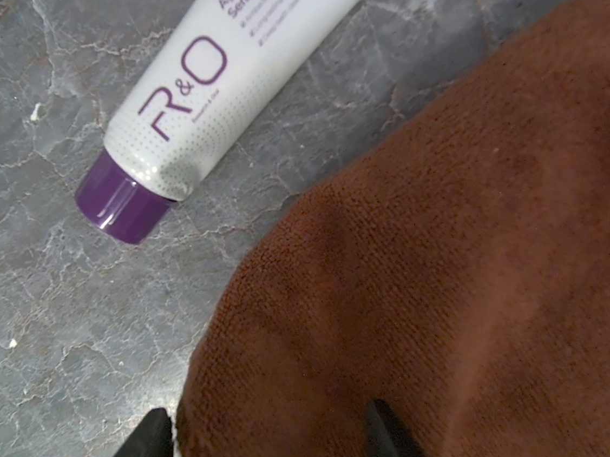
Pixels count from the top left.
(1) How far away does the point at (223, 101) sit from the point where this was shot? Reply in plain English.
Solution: The estimated depth of the point at (223, 101) from the camera is 106 mm.
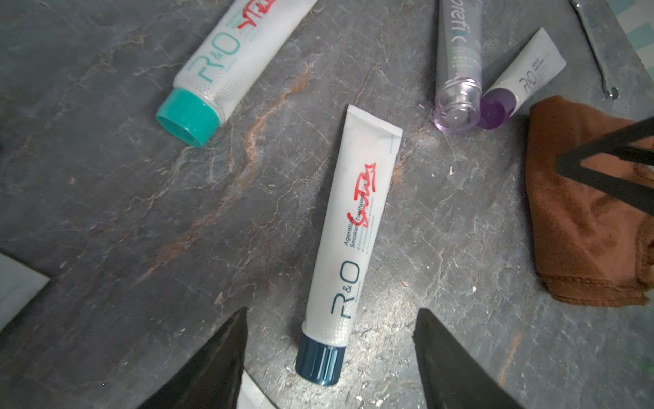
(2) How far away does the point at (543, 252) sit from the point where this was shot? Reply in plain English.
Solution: The estimated depth of the point at (543, 252) from the camera is 205 mm.
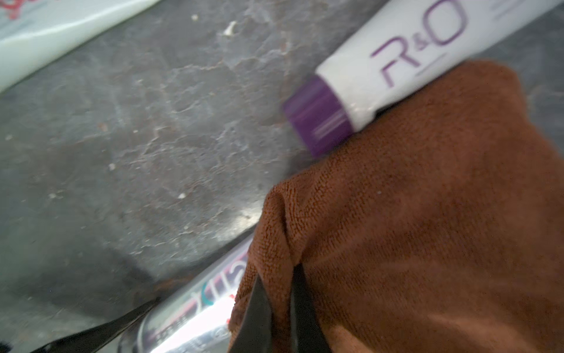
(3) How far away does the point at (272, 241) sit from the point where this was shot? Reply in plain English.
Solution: The estimated depth of the point at (272, 241) from the camera is 81 mm.
